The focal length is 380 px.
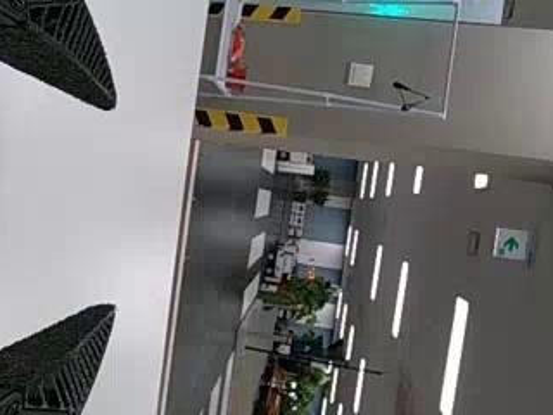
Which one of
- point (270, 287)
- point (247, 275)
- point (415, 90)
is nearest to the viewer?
point (415, 90)

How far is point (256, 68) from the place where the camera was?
82.96 inches

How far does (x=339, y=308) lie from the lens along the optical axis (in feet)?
41.564

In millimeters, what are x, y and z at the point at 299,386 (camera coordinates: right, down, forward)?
(722, 5573, 11655)

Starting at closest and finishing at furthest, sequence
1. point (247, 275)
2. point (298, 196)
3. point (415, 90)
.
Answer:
point (415, 90), point (247, 275), point (298, 196)

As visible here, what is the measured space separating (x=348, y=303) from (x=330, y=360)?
19.169ft

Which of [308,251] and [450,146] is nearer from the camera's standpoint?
[450,146]

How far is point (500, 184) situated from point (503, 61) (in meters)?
1.887

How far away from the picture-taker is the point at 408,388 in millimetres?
5359

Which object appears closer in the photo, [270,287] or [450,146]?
[450,146]

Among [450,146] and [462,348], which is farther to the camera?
[462,348]

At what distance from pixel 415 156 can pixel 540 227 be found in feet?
4.169

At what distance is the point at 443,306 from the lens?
4484 millimetres

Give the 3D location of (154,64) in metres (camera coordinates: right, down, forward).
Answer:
(-0.143, -0.167, 0.432)

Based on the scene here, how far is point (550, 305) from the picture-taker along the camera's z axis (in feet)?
8.504

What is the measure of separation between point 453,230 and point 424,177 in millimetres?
1691

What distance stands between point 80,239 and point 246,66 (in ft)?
6.431

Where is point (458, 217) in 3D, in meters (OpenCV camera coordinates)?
(2.131, 0.110, 4.421)

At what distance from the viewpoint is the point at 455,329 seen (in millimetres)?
3929

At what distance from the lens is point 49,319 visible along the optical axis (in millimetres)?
312

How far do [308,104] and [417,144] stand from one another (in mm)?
626

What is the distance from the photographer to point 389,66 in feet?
6.660

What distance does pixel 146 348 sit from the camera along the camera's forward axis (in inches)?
20.56
